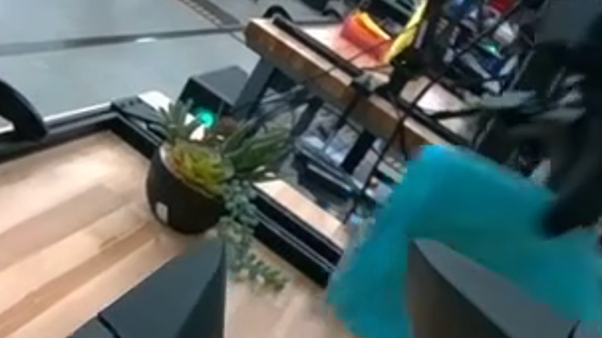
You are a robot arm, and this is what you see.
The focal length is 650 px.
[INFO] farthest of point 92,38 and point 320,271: point 92,38
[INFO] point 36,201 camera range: 54.4 centimetres
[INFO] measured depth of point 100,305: 48.6 centimetres
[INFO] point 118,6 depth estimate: 403.6 centimetres
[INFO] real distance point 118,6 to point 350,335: 379.7 centimetres
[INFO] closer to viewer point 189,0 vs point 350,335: point 350,335
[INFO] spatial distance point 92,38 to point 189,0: 182.8 centimetres
